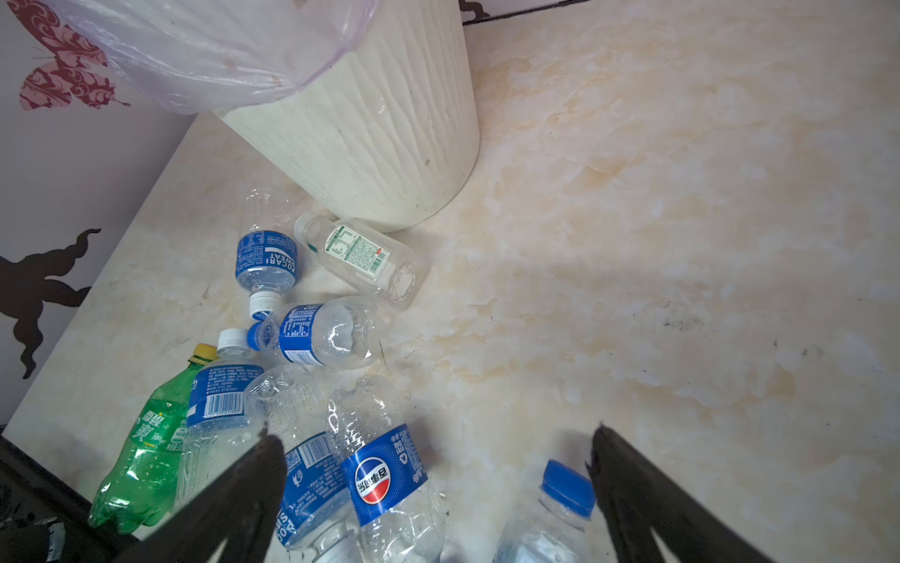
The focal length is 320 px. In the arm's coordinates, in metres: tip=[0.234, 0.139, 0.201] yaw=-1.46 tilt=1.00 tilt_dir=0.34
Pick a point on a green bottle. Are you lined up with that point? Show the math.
Green bottle: pixel (136, 493)
Spot straight below the gripper: (511, 448)
Gap right in the image ≈ -0.341 m
Gap up in the image ≈ -0.034 m
Image right, in the arm's axes = (cos(yaw), sin(yaw)) = (cos(-1.46), sin(-1.46)) = (0.111, -0.994)
Image up, in the arm's axes = (-sin(yaw), cos(yaw)) = (0.994, 0.111)
Move = gap right * image right + gap up * image up = -0.341 * (0.111, -0.994) + (-0.034) * (0.994, 0.111) = (-0.072, 0.335) m
Goal = tip + move = (0.234, 0.139) + (-0.072, 0.335) = (0.162, 0.474) m
Distance to move = sqrt((-0.072)^2 + 0.335^2) = 0.343 m
Lined up (within 0.02 m)? 0.343 >= 0.02, so no
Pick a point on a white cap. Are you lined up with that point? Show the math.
White cap: pixel (232, 337)
Spot straight below the gripper: (511, 448)
Gap right in the image ≈ -0.276 m
Gap up in the image ≈ 0.100 m
Image right, in the arm's axes = (cos(yaw), sin(yaw)) = (cos(-1.46), sin(-1.46)) = (0.111, -0.994)
Image up, in the arm's axes = (-sin(yaw), cos(yaw)) = (0.994, 0.111)
Move = gap right * image right + gap up * image up = -0.276 * (0.111, -0.994) + 0.100 * (0.994, 0.111) = (0.069, 0.285) m
Goal = tip + move = (0.234, 0.139) + (0.069, 0.285) = (0.303, 0.424) m
Distance to move = sqrt(0.069^2 + 0.285^2) = 0.293 m
Lined up (within 0.02 m)? 0.293 >= 0.02, so no
